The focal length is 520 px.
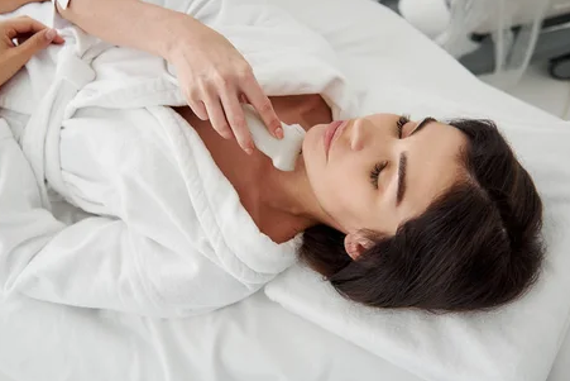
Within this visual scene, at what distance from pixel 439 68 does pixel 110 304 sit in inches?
30.2

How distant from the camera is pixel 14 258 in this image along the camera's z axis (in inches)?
31.8

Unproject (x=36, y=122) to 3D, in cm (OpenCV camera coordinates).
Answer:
(-43, -12, 88)

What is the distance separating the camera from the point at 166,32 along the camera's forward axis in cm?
80

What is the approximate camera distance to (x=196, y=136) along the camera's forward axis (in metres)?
0.83

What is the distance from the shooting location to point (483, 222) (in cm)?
70

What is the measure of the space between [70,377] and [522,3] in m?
1.22

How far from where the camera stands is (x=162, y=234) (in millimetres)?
790

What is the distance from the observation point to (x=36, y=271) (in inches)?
30.6

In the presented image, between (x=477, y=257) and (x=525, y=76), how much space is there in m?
0.97

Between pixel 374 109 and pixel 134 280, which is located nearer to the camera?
pixel 134 280

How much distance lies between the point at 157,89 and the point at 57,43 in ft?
0.87

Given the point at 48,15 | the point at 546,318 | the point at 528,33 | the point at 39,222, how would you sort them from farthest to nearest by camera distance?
the point at 528,33, the point at 48,15, the point at 39,222, the point at 546,318

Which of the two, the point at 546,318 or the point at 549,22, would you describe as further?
the point at 549,22

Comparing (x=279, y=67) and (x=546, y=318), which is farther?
(x=279, y=67)

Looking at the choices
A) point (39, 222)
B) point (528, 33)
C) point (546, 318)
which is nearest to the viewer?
point (546, 318)

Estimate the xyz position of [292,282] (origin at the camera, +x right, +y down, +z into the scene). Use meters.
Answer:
(0.01, 0.14, 0.80)

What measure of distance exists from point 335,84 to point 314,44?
0.10 metres

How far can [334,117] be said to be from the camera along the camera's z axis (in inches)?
38.0

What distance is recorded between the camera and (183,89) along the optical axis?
728 mm

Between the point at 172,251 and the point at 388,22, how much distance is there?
702 millimetres

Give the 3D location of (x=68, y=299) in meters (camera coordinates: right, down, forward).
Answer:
(-0.33, 0.16, 0.78)

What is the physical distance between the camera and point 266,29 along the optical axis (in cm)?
96
